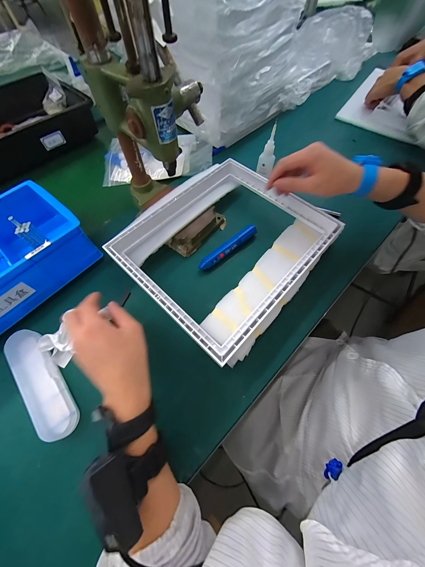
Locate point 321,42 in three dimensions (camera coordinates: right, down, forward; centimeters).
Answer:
(33.3, -73.5, 64.6)

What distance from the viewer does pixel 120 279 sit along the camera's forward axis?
15.86 inches

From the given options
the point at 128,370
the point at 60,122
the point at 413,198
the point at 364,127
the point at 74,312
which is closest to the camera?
the point at 128,370

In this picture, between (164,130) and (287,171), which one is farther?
(287,171)

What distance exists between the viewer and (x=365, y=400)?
0.985ft

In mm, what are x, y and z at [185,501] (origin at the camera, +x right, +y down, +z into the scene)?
(-31, 250, 242)

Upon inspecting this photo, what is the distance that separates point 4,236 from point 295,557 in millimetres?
628

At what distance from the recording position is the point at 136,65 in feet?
0.798

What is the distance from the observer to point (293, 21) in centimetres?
47.6

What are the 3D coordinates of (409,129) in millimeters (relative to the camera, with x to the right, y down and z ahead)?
(473, -368, 508)

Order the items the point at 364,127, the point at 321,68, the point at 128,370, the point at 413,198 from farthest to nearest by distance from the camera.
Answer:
the point at 321,68, the point at 364,127, the point at 413,198, the point at 128,370

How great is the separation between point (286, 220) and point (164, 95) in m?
0.293

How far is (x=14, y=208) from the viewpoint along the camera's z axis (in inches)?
16.08

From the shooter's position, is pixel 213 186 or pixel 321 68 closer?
pixel 213 186

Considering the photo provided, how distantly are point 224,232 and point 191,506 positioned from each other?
427mm

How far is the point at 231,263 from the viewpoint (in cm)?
43.3

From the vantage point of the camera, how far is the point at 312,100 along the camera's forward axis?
0.684 m

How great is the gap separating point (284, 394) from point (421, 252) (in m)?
0.720

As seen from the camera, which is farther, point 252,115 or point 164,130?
point 252,115

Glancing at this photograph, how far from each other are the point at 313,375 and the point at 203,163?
0.548m

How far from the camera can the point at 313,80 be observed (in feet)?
2.207

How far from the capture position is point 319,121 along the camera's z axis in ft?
2.274

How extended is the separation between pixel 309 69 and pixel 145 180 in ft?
2.101
